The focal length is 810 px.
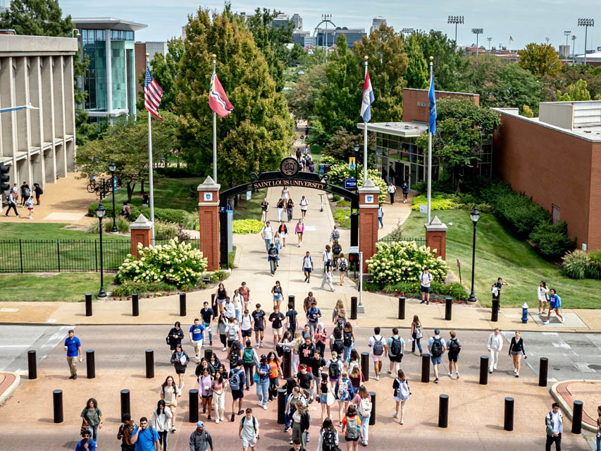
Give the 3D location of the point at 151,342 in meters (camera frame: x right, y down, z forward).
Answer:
(-4.79, 3.78, 26.23)

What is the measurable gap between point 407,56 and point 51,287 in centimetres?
4138

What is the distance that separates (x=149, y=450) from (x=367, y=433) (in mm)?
5220

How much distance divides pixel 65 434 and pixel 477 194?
132 feet

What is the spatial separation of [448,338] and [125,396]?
1184 centimetres

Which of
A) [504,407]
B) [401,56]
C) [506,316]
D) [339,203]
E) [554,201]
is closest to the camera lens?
[504,407]

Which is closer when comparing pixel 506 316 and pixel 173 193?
pixel 506 316

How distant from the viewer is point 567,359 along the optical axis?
25.4 meters

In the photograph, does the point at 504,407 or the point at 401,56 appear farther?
the point at 401,56

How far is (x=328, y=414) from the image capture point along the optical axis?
19.9 metres

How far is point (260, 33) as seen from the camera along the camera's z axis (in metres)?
76.4

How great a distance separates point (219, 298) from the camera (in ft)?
90.6

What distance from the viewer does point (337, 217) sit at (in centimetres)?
4759

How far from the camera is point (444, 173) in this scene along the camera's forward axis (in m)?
57.1

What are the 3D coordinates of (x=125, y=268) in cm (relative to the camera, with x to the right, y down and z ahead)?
(-704, 175, 3277)

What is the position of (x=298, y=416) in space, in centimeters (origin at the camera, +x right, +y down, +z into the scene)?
(-5, 421, 1789)

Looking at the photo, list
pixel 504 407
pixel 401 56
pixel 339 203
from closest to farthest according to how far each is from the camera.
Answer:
pixel 504 407, pixel 339 203, pixel 401 56

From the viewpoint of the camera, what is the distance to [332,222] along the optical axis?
46.7 meters

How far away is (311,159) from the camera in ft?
228

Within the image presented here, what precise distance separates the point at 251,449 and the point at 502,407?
713 centimetres

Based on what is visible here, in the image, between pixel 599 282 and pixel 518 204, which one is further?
pixel 518 204

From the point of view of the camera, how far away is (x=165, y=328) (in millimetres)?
27952

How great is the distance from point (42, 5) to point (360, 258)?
61.9 m
